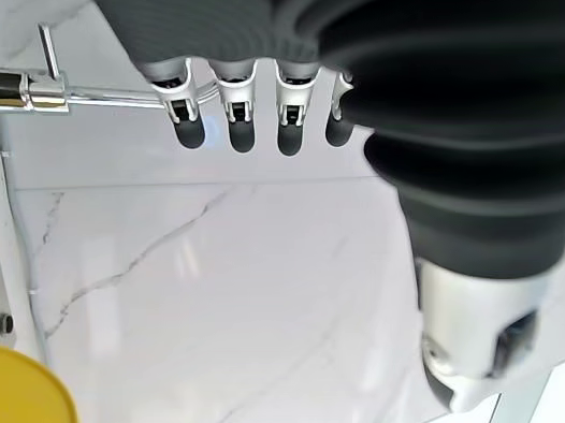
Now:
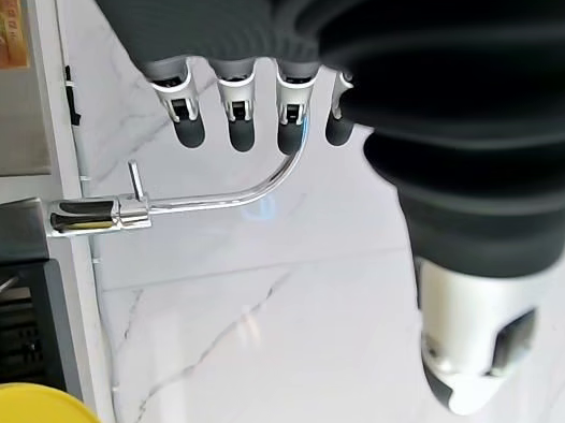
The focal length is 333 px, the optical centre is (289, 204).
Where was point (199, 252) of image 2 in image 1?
[130, 159]
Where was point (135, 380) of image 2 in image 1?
[56, 285]
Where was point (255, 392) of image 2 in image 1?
[185, 303]
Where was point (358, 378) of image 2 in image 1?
[286, 295]
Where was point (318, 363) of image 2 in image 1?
[250, 280]
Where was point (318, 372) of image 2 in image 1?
[249, 287]
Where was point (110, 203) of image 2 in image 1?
[17, 76]
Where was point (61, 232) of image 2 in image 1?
out of view
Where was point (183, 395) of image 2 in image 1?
[109, 302]
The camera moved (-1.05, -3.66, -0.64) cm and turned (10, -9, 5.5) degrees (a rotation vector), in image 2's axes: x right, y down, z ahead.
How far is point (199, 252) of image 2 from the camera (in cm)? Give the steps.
In image 1: (130, 159)
Lens distortion: small
With the camera's turn undone = (130, 159) rotated by (-10, 9, -5.5) degrees = (190, 230)
Shift in y = 230 - 252 = -22 px
Pixels from centre = 230 - 204 = 26 px
Depth = (focal length × move down - pixels from centre × move ahead) / shift = (333 × (-3.66) - 26 × (-0.64)) / (-22) = (-1218.78 - (-16.64)) / (-22) = -1202.14 / (-22) = 54.6 cm
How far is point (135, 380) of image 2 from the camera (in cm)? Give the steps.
In image 1: (56, 285)
Lens distortion: small
With the camera's turn undone = (56, 285) rotated by (-10, 9, -5.5) degrees = (126, 359)
Shift in y = 359 - 380 = -21 px
Pixels from centre = 359 - 204 = 155 px
Depth = (focal length × move down - pixels from centre × move ahead) / shift = (333 × (-3.66) - 155 × (-0.64)) / (-21) = (-1218.78 - (-99.2)) / (-21) = -1119.58 / (-21) = 53.3 cm
